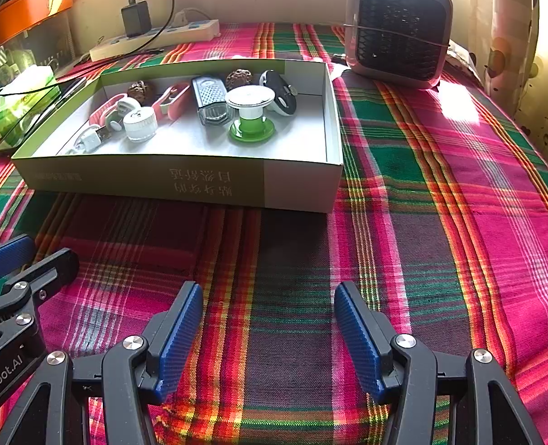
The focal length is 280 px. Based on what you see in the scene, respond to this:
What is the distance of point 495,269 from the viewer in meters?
0.130

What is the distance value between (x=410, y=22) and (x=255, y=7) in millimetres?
372

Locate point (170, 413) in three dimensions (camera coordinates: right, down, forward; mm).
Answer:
(-42, 80, 90)

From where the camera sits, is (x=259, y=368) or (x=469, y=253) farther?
(x=469, y=253)

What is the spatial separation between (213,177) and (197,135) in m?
0.080

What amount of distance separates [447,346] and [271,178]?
0.123 meters

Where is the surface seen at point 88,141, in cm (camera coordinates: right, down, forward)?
(-15.3, -6.6, 18.7)

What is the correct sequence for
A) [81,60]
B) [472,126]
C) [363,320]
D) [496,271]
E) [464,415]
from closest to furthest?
[464,415] < [363,320] < [496,271] < [472,126] < [81,60]

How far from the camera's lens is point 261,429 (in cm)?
8.8

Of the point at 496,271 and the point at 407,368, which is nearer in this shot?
the point at 407,368

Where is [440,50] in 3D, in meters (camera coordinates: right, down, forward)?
(0.180, -0.182, 0.216)

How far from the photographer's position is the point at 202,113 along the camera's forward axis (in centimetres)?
19.1

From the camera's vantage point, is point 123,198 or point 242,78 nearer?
point 123,198

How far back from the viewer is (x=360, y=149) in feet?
0.635

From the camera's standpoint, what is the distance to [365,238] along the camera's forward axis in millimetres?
146

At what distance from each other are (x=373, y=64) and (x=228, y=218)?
241mm

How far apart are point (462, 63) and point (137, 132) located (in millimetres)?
464

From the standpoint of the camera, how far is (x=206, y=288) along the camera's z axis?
0.129 meters

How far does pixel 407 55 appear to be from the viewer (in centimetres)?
23.4

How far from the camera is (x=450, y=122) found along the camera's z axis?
0.231 meters

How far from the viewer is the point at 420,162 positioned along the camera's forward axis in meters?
0.187

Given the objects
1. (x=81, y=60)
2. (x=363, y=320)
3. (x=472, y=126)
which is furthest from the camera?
(x=81, y=60)

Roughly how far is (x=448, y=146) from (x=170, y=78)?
0.872ft
